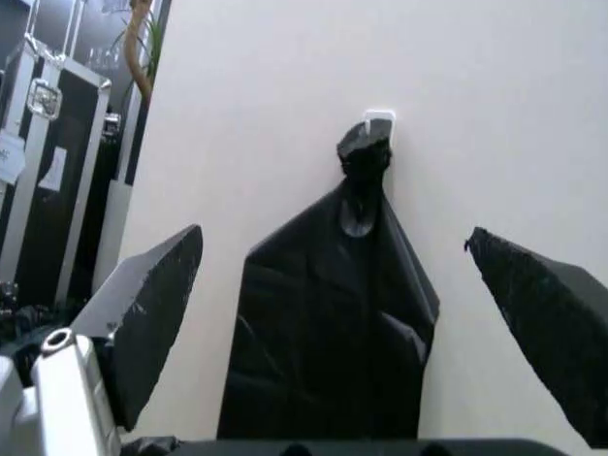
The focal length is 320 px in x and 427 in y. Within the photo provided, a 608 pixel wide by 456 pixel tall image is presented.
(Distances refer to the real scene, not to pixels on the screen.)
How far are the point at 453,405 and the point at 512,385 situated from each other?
0.065 meters

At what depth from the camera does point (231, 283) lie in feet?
1.855

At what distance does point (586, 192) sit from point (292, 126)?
0.399 metres

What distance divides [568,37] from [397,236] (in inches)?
10.19

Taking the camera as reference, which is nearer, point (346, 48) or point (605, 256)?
point (605, 256)

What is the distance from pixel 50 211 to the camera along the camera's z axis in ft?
3.266

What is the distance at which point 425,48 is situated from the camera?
44.8 cm

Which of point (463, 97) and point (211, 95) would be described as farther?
point (211, 95)

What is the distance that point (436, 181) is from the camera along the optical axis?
0.414 m

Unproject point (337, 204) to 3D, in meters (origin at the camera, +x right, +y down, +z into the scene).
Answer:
(0.048, -0.025, 0.447)

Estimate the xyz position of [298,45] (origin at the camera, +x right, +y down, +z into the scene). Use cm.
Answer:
(-1.1, -24.7, 56.5)

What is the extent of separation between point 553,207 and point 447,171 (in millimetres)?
115

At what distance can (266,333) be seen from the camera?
44.7 cm

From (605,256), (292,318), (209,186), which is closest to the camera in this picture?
(605,256)

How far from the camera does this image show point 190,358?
1.933 ft

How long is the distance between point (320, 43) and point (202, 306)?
41.6cm

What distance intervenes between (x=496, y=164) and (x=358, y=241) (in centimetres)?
18.2

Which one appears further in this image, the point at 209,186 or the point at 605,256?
the point at 209,186

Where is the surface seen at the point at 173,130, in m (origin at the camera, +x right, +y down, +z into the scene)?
(-0.299, -0.167, 0.714)

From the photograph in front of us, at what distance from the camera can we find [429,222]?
0.412 m

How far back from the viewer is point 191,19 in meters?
0.736

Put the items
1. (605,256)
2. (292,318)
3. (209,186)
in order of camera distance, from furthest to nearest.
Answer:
(209,186), (292,318), (605,256)

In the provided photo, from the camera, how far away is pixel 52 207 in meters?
0.998
